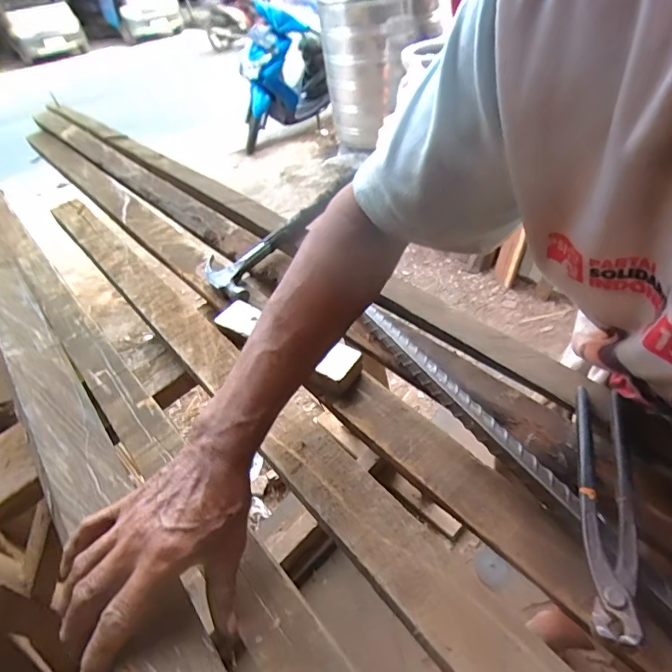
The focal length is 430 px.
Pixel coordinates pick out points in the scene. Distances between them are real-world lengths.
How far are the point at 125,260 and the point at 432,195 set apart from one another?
0.547 meters

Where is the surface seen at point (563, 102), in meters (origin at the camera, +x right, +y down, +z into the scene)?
(0.117, -0.121, 0.222)

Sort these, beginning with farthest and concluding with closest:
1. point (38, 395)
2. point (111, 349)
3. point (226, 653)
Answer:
point (111, 349), point (38, 395), point (226, 653)

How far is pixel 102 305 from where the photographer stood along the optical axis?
2137mm

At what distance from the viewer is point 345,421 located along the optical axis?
0.479 meters

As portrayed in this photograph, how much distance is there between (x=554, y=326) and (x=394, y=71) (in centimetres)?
155.6

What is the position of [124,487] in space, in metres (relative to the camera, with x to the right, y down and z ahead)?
(-0.196, 0.141, 0.398)

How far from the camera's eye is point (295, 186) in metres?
2.682

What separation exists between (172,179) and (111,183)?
16.2 centimetres

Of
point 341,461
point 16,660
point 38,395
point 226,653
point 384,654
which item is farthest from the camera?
point 384,654

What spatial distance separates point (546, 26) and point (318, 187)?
2697mm

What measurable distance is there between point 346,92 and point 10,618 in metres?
2.613

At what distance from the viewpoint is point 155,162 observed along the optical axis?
1.000 m

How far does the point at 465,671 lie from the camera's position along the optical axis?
294mm

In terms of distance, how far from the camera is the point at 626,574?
0.306 metres

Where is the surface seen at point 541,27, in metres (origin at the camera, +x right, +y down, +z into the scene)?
(0.098, -0.147, 0.204)

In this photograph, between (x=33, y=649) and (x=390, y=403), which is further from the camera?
(x=33, y=649)

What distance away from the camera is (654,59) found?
0.186 metres

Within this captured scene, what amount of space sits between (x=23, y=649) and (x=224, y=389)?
70.8 centimetres

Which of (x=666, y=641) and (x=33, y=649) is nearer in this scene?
(x=666, y=641)

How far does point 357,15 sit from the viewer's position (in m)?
2.223

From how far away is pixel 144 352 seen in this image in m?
0.624

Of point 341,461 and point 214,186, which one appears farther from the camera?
point 214,186
